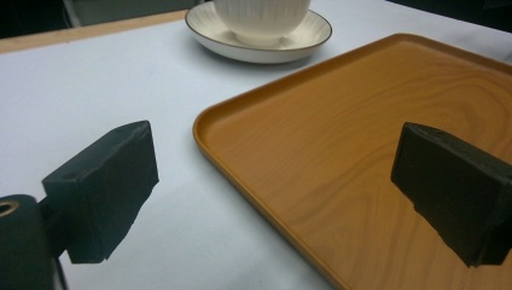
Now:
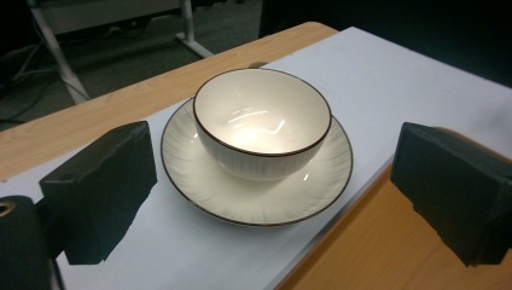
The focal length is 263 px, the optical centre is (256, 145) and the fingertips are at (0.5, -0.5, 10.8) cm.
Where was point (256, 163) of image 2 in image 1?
[255, 5]
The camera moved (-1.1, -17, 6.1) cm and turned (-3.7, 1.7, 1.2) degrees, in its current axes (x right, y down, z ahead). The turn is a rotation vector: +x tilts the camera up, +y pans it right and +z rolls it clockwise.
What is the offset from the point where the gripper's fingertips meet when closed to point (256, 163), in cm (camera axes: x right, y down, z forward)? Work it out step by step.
Same point in image 1: (255, 5)
Lens distortion: small
Without the rotation = (255, 5) rotated by (3.7, -1.7, -1.2) degrees = (244, -18)
Shift in y = -18 - 163 = -181 px
Pixels from centre = -18 - 145 = -163 px
Depth = (focal length * move down - pixels from centre * move ahead) / shift = (263 * (-17) - (-163) * 6.1) / (-181) = (-4471 - (-994.3)) / (-181) = -3476.7 / (-181) = 19.2 cm
Right of the camera = (x - centre x) * depth / focal length = (256 - 256) * 19.2 / 263 = 0.0 cm
Down from the camera = (y - centre y) * depth / focal length = (163 - 145) * 19.2 / 263 = 1.3 cm
From the fingertips = (right, down, depth) - fingertips = (0.0, 1.3, 19.2) - (0.5, -0.5, 10.8) = (-0.5, 1.8, 8.4) cm
Between the fingers? no
